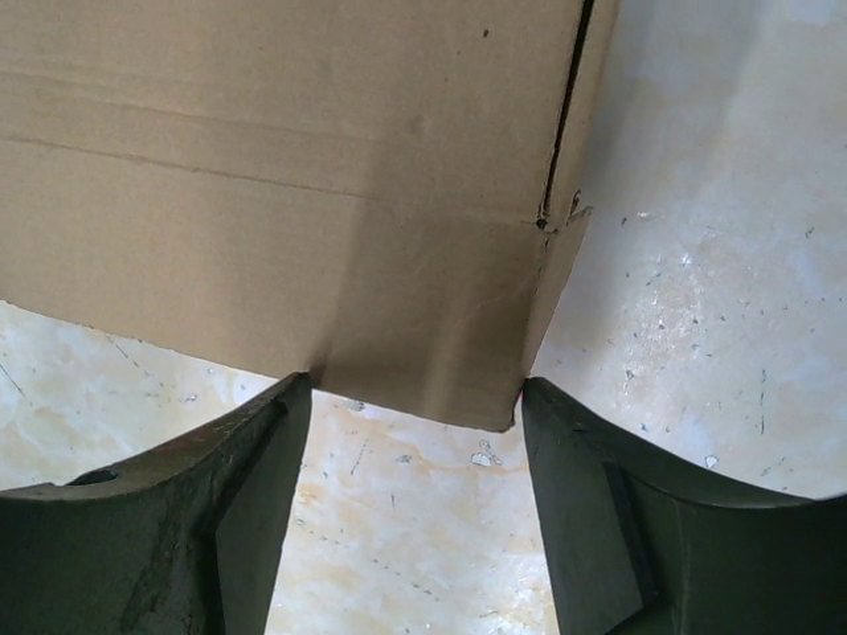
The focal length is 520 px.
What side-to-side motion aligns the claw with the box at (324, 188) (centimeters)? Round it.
left: 2
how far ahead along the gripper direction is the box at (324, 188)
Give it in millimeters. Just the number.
23
